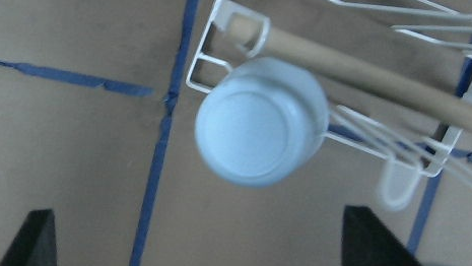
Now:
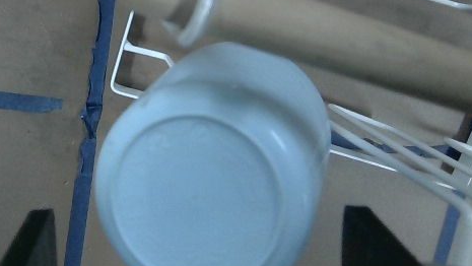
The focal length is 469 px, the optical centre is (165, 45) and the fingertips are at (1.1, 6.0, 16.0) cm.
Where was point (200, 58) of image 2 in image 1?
[254, 64]
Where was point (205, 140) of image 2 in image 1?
[255, 104]
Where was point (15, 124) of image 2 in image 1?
[119, 102]
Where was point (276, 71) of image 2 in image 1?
[296, 74]
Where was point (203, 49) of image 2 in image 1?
[256, 59]
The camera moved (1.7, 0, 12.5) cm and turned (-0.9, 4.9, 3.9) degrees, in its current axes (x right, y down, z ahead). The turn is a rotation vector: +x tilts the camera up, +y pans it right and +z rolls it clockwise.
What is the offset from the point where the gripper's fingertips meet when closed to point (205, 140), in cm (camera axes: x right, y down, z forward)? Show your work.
Match in image 1: (255, 104)
Lens distortion: small
Without the rotation = (255, 104) rotated by (0.9, -4.9, -3.9) degrees = (217, 91)
Shift in y = 91 − 140 = -49 px
Pixels from centre = 91 − 45 = 46 px
Depth = (focal length × move down − pixels from centre × move ahead) / shift = (469 × 0 − 46 × 12.5) / (-49) = (0 − 575) / (-49) = -575 / (-49) = 11.7 cm
Right of the camera = (x − centre x) × depth / focal length = (205 − 165) × 11.7 / 469 = 1.0 cm
Down from the camera = (y − centre y) × depth / focal length = (140 − 45) × 11.7 / 469 = 2.4 cm
From the fingertips = (right, down, depth) − fingertips = (1.0, 2.4, 11.7) − (1.1, 6.0, 16.0) = (-0.1, -3.6, -4.3) cm
Between the fingers? no
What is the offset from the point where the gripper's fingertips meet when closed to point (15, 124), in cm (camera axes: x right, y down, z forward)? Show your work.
Match in image 1: (119, 102)
Lens distortion: small
Without the rotation = (119, 102) rotated by (0.9, -4.9, -3.9) degrees = (82, 100)
Shift in x = 82 − 15 = 67 px
Pixels from centre = 82 − 165 = -83 px
Depth = (focal length × move right − pixels from centre × move ahead) / shift = (469 × 1.7 − (-83) × 12.5) / 67 = (797.3 − (-1037.5)) / 67 = 1834.8 / 67 = 27.4 cm
Right of the camera = (x − centre x) × depth / focal length = (15 − 165) × 27.4 / 469 = -8.8 cm
Down from the camera = (y − centre y) × depth / focal length = (124 − 45) × 27.4 / 469 = 4.6 cm
From the fingertips = (right, down, depth) − fingertips = (-8.8, 4.6, 27.4) − (1.1, 6.0, 16.0) = (-9.9, -1.4, 11.4) cm
Between the fingers? no
